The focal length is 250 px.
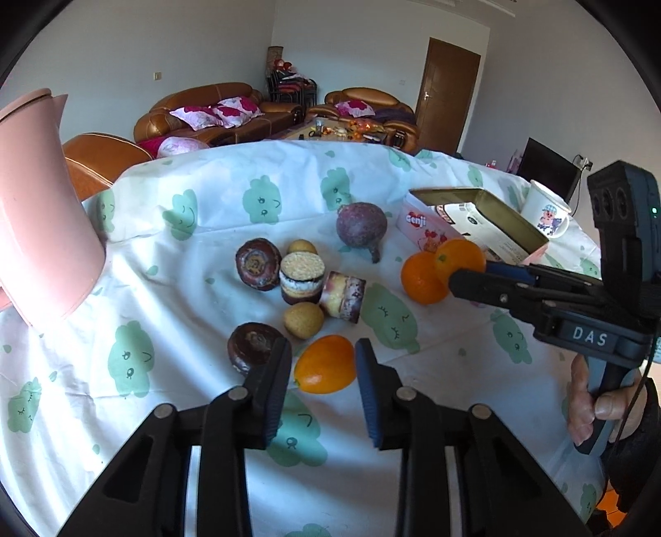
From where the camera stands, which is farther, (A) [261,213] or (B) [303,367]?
(A) [261,213]

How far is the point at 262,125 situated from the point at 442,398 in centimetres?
276.3

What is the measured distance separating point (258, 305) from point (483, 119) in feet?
14.064

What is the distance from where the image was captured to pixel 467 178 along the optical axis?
364mm

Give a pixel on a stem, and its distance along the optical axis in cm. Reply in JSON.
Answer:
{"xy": [375, 255], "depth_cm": 24.0}

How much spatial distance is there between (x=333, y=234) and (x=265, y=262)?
0.307 feet

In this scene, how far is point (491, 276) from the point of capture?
0.125 metres

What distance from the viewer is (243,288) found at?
20.1 centimetres

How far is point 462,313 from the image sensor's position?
207 millimetres

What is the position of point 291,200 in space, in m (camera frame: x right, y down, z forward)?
(-0.036, -0.096, 0.282)

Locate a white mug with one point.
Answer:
(545, 210)

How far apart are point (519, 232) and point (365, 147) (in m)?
0.273

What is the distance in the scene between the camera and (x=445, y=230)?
0.754 ft

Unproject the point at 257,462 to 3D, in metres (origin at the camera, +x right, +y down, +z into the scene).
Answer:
(-0.036, 0.099, 0.110)

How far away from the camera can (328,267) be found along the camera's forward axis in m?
0.228

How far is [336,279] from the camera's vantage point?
17.9 centimetres

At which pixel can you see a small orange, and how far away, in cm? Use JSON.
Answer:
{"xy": [325, 362], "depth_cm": 13.5}

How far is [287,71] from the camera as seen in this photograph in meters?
2.876

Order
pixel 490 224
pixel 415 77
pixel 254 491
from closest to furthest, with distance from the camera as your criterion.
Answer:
pixel 254 491, pixel 490 224, pixel 415 77

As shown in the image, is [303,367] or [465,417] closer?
[465,417]
